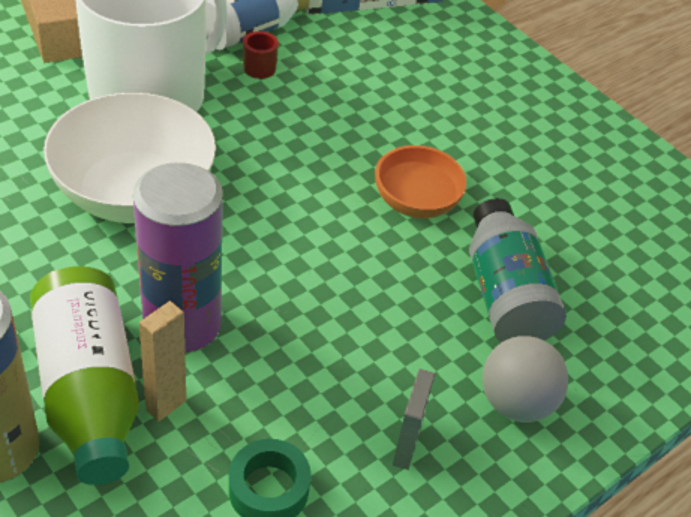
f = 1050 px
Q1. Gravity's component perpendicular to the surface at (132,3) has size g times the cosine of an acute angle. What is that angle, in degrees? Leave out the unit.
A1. 89

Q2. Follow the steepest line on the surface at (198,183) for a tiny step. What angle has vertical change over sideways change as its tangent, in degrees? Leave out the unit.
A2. 0

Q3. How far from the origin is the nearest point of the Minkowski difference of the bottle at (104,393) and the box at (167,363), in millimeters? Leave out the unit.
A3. 5

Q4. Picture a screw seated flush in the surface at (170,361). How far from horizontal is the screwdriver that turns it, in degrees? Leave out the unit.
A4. 0

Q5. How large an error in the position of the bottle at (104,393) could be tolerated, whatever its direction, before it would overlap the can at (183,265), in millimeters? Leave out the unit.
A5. 14

